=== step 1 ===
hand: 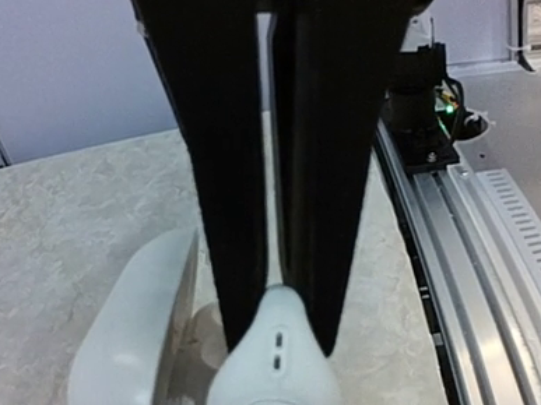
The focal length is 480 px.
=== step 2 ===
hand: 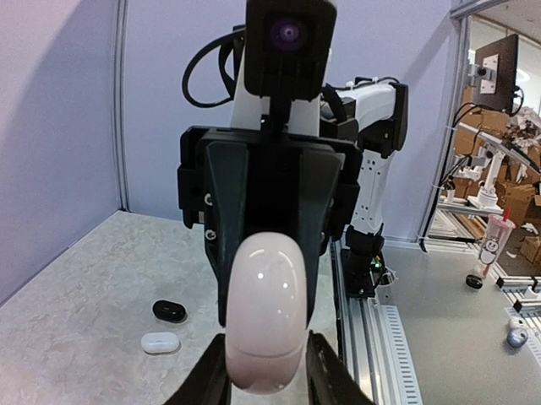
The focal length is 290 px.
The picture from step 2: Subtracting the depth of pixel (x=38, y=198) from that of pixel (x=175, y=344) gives -5 inches.
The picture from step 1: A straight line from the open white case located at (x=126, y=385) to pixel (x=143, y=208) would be 22 inches long.
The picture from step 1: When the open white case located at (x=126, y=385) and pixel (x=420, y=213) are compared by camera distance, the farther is pixel (x=420, y=213).
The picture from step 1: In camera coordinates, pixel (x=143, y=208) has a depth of 24 inches.
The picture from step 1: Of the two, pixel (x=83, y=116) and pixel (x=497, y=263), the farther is pixel (x=83, y=116).
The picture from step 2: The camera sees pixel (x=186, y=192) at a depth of 6 inches.
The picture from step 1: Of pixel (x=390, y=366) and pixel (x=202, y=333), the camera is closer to pixel (x=202, y=333).
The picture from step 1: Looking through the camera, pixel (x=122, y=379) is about 2 inches away.
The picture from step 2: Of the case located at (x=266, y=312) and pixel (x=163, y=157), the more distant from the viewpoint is pixel (x=163, y=157).
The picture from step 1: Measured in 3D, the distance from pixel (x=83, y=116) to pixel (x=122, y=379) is 34 inches.
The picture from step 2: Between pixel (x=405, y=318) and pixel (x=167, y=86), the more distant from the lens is pixel (x=167, y=86).
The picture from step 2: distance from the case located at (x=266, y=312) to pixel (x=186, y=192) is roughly 4 inches
